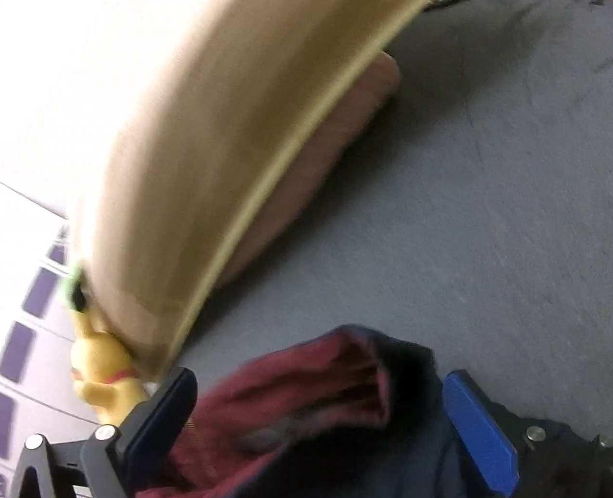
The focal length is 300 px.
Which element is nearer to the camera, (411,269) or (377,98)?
(411,269)

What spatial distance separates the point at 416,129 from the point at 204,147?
274 mm

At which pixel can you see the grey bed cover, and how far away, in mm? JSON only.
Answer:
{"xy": [529, 213], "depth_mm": 190}

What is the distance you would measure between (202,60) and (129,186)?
21.7cm

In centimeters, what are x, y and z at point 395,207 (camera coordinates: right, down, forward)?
(10.0, -4.8, 32.0)

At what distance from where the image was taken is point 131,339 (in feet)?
1.881

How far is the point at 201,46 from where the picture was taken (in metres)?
0.272

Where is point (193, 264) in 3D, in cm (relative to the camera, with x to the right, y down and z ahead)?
(-18.2, 2.2, 45.4)

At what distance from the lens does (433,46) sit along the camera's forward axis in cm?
41.9

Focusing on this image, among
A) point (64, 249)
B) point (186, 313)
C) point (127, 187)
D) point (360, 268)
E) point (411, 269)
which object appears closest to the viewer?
point (411, 269)

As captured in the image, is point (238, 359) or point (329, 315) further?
point (238, 359)

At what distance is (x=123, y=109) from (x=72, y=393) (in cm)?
145.0

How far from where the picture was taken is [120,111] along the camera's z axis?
38.1 centimetres

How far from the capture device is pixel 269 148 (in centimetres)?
34.3

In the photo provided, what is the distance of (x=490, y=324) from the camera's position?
7.14 inches

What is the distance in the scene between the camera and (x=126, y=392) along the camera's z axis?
501 millimetres

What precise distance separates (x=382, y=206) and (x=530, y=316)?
0.213m

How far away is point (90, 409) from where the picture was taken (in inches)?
40.65
